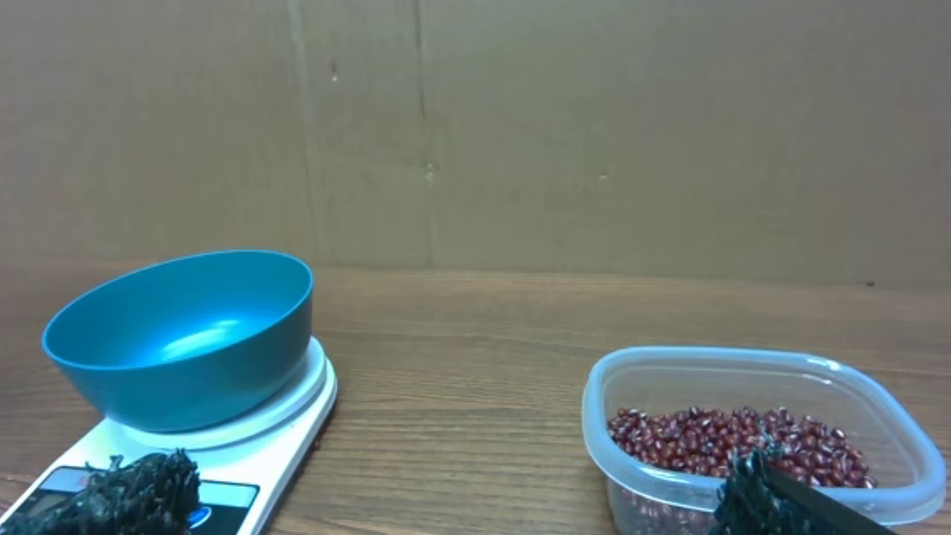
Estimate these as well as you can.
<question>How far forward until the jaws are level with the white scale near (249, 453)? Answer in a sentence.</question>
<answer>The remaining forward travel before the fingers are even with the white scale near (249, 453) is 7.6in.</answer>
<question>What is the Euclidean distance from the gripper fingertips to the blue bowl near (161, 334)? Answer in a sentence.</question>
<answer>The gap between the jaw tips and the blue bowl near (161, 334) is about 15.9in.</answer>
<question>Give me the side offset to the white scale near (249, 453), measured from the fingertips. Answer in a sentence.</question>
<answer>Taken left-right from the claw, the white scale near (249, 453) is located 5.3in to the left.</answer>
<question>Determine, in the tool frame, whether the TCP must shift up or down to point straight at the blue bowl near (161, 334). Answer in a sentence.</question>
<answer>In the end effector's frame, pointing straight at the blue bowl near (161, 334) requires the gripper to move down.</answer>
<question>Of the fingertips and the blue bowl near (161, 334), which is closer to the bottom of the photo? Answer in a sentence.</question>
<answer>The fingertips are nearer the bottom of the photo than the blue bowl near (161, 334).</answer>
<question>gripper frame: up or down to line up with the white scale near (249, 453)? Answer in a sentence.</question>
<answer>To aim directly at the white scale near (249, 453), the end effector must shift, in its own frame, down.</answer>
